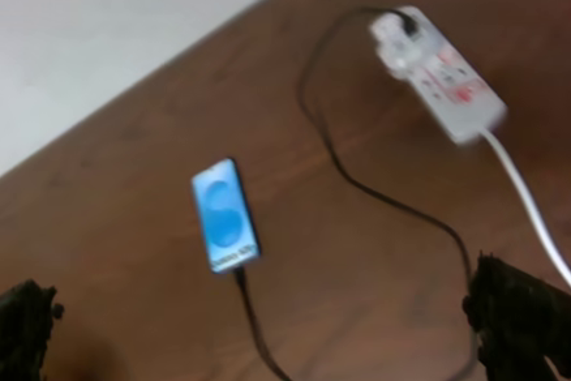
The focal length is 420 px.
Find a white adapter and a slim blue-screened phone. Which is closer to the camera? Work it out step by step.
White adapter: pixel (423, 60), depth ≈ 50.7 cm
Slim blue-screened phone: pixel (231, 244), depth ≈ 57.2 cm
Compare the depths: 50.7 < 57.2
Closer: white adapter
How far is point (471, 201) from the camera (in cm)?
45.8
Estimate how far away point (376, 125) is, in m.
0.548
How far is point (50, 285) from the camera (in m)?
0.722
